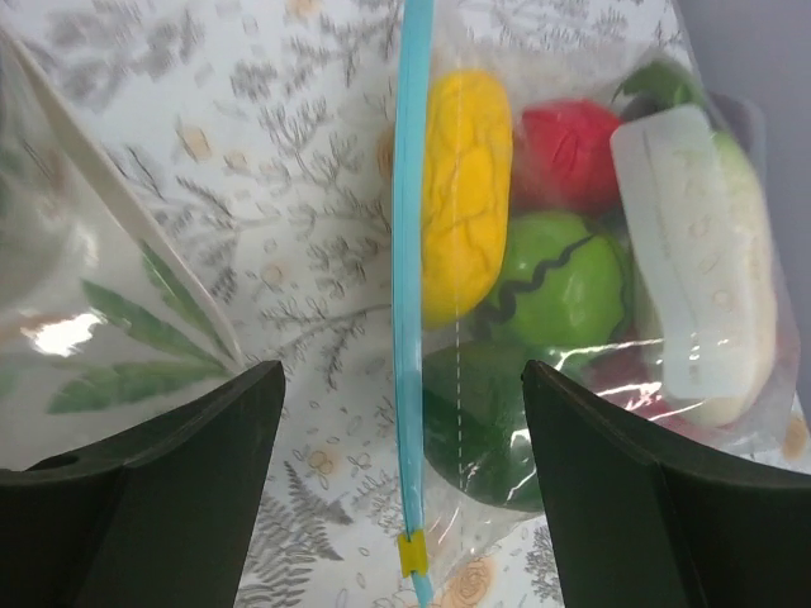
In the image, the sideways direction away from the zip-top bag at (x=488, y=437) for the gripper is left.
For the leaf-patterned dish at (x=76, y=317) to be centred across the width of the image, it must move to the right.
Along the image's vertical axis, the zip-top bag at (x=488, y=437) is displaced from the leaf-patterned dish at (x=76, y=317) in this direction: down.
